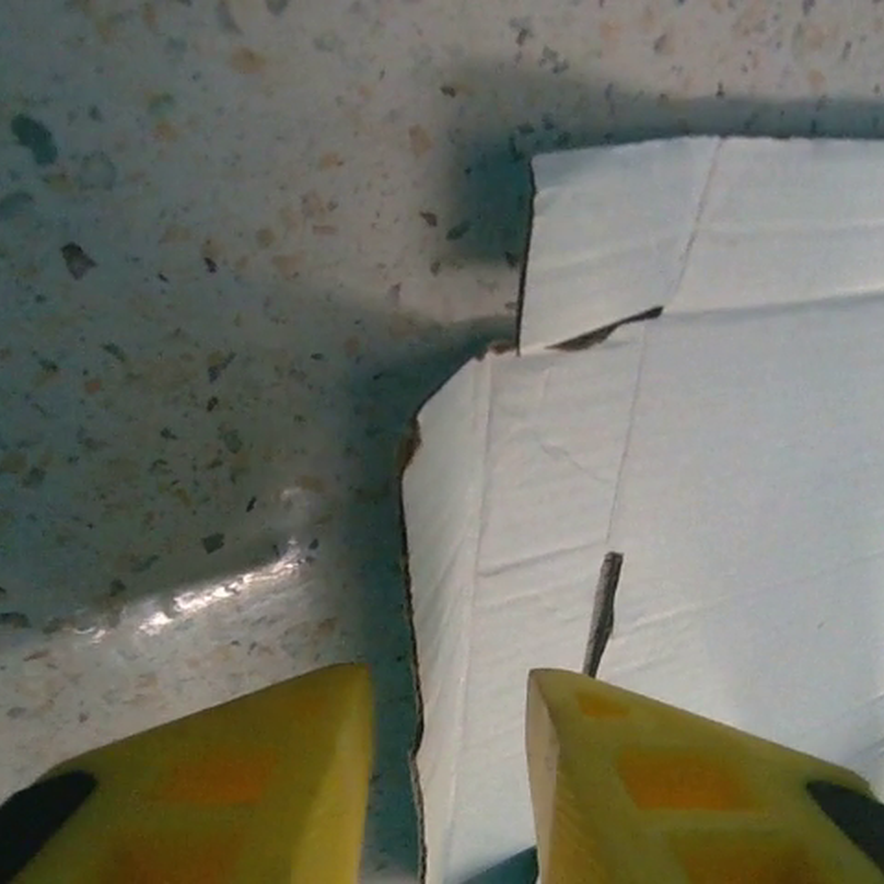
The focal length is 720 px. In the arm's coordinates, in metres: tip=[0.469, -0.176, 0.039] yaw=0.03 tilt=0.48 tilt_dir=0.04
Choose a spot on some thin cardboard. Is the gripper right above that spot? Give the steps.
Thin cardboard: at (792, 450)
Spot straight below the gripper: (375, 594)
Error right in the picture ≈ 0.090 m
Error up in the picture ≈ 0.005 m
Picture right, in the arm's axes = (cos(yaw), sin(yaw)) = (cos(0.03), sin(0.03)) = (1.000, 0.030)
Picture up, in the arm's axes = (-sin(yaw), cos(yaw)) = (-0.030, 1.000)
Move = error right · picture right + error up · picture up = 0.090 · (1.000, 0.030) + 0.005 · (-0.030, 1.000) = (0.090, 0.008) m
New position = tip + move = (0.469, -0.176) + (0.090, 0.008) = (0.559, -0.168) m
Distance to move = √(0.090² + 0.008²) = 0.090 m
Lined up (within 0.02 m)? 0.090 ≥ 0.02, so no
